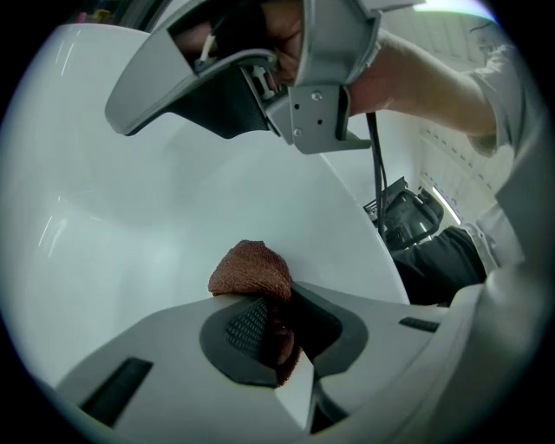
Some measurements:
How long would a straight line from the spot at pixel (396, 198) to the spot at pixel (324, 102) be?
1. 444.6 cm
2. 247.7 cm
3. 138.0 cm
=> 3.
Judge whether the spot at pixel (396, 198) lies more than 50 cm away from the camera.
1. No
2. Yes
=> 2.
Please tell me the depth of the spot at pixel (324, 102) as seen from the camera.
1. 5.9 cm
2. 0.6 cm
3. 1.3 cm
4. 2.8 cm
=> 1.
